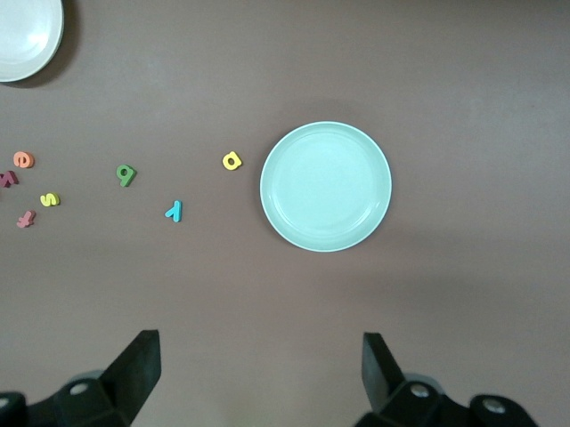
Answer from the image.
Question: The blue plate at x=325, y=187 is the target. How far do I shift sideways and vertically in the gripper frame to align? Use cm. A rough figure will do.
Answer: Right 7 cm and up 6 cm

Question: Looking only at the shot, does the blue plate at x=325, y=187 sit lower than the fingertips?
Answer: No

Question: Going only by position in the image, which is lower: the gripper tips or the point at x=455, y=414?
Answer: The point at x=455, y=414

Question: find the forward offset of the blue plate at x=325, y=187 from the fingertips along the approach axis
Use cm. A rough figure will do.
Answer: 39 cm

